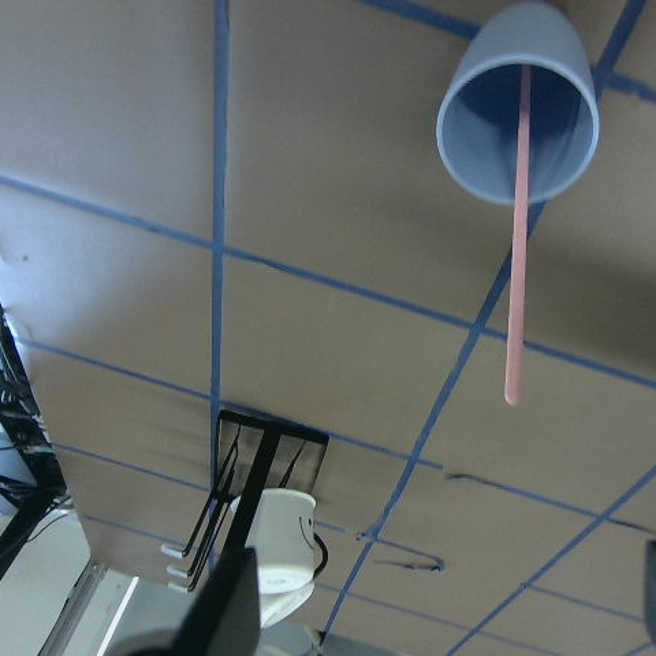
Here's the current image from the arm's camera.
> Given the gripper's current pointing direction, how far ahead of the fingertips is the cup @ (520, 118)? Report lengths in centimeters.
Approximately 20.1 centimeters
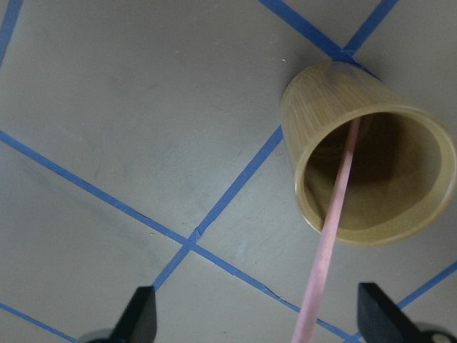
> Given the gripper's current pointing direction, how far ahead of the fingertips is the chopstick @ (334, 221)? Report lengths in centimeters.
Approximately 2.5 centimeters
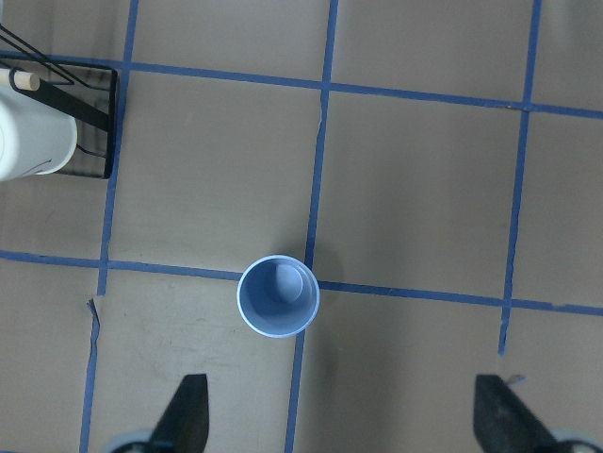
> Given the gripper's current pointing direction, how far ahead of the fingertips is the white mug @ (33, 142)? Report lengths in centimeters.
Approximately 23.8 centimeters
